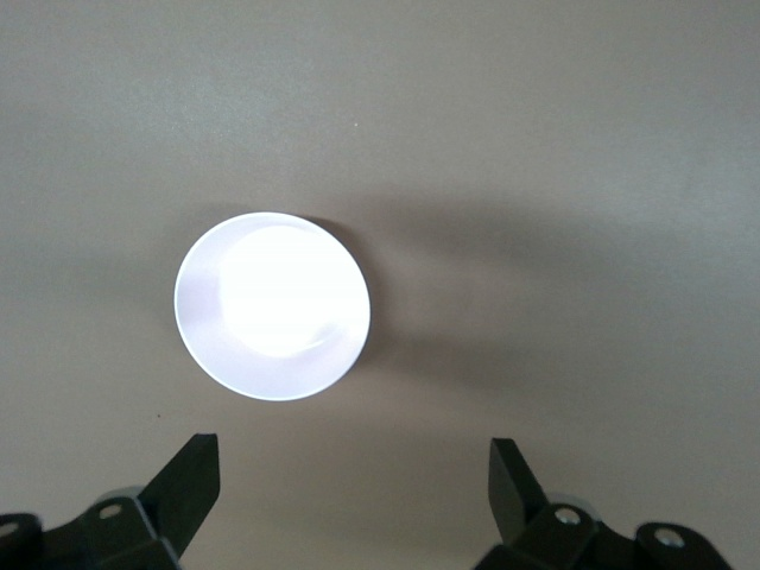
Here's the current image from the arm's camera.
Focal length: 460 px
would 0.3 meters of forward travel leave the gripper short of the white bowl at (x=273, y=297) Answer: Nope
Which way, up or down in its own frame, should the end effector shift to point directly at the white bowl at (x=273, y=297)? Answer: Up
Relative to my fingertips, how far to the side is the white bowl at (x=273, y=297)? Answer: Left 0.067 meters
